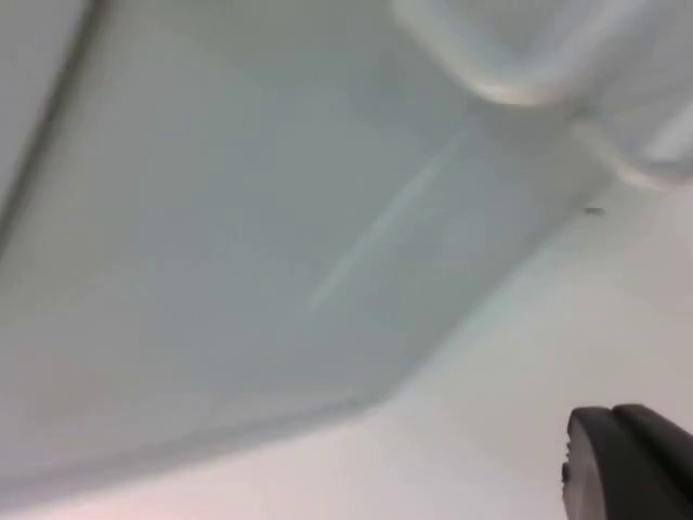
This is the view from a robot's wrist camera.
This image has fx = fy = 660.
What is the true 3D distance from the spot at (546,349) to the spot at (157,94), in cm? In the real scene, the spot at (546,349) and the spot at (157,94) are separated by 16.8 centimeters, point to point.
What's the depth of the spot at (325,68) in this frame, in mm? Relative to the camera, the spot at (325,68) sits at a depth of 118 millimeters.
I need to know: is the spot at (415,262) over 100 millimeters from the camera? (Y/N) Y
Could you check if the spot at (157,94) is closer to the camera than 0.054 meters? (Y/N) N
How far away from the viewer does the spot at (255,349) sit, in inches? The depth of the spot at (255,349) is 7.6 inches.
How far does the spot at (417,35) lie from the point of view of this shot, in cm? In this image, the depth of the spot at (417,35) is roughly 12.4 centimeters.
